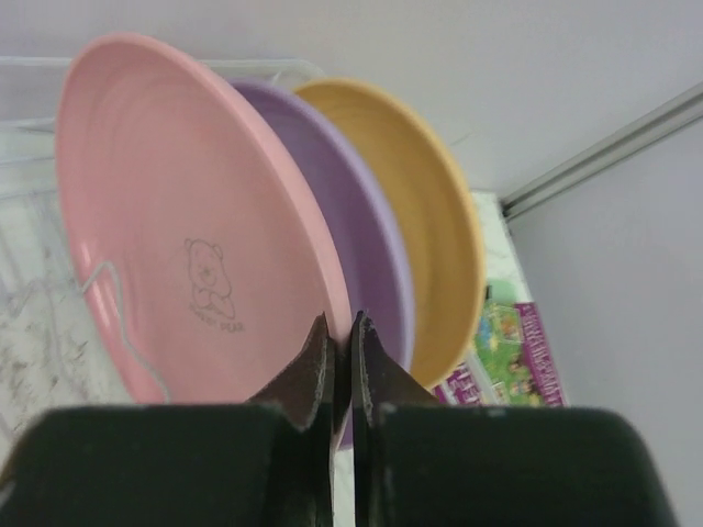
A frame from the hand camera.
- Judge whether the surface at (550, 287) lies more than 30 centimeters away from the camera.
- Yep
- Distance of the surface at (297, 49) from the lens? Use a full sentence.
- In camera coordinates, the surface at (297, 49) has a depth of 28.9 centimeters.
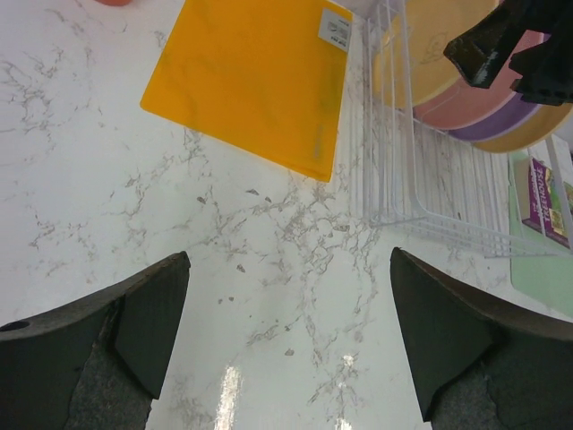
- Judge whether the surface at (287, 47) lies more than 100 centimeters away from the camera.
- Nope
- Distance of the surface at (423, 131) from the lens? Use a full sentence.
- In camera coordinates, the surface at (423, 131) has a depth of 59.6 centimeters.
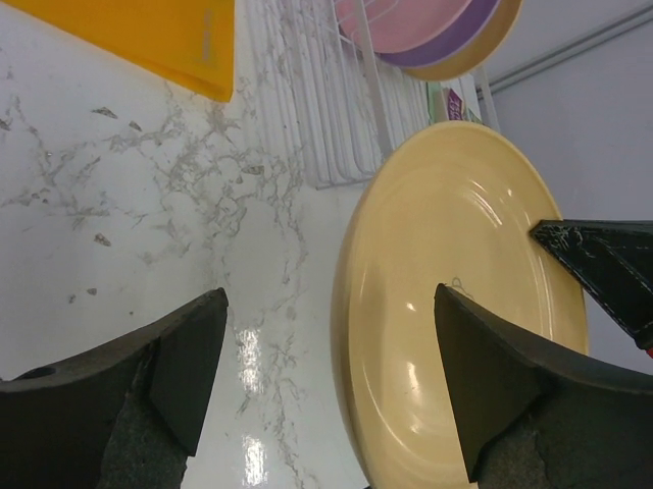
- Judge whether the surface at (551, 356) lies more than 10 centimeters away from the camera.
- Nope
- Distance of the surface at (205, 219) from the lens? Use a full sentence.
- In camera coordinates, the surface at (205, 219) has a depth of 31.7 centimeters.
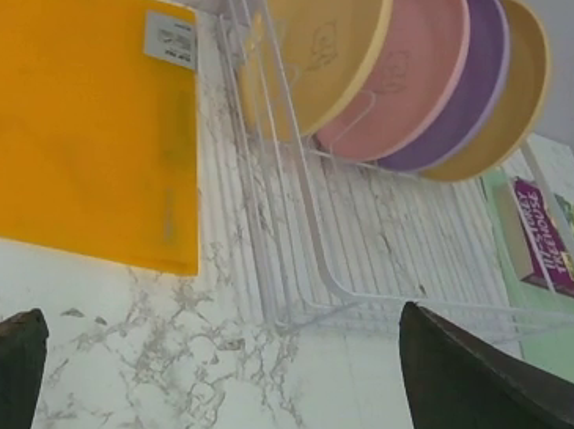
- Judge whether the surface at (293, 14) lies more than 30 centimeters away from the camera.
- Yep
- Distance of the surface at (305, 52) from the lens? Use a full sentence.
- In camera coordinates, the surface at (305, 52) has a depth of 58.8 centimeters.
